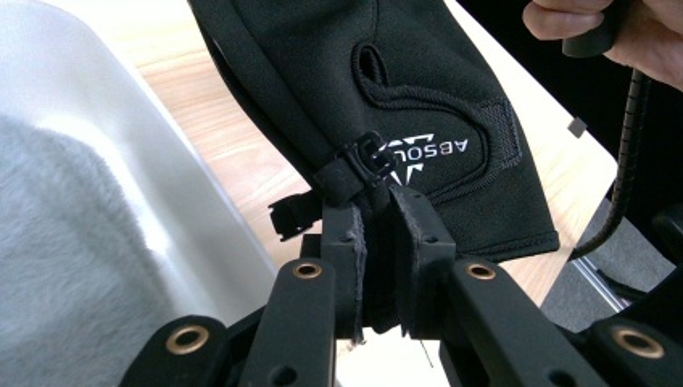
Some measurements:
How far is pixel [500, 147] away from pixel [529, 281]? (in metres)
0.247 m

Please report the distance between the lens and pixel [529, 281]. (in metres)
0.328 m

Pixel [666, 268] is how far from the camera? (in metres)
1.473 m

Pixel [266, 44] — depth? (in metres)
0.097 m

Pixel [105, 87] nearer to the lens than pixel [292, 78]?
no

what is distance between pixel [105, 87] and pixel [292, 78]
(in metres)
0.157 m

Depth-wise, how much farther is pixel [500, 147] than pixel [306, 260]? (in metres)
0.060 m

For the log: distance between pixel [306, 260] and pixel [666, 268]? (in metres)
1.990 m

